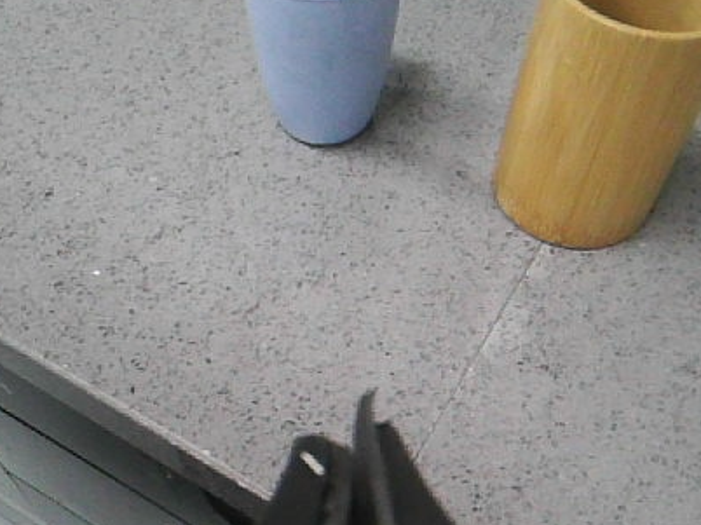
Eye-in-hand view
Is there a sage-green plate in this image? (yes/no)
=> no
Locate any cup with one point.
=> (318,21)
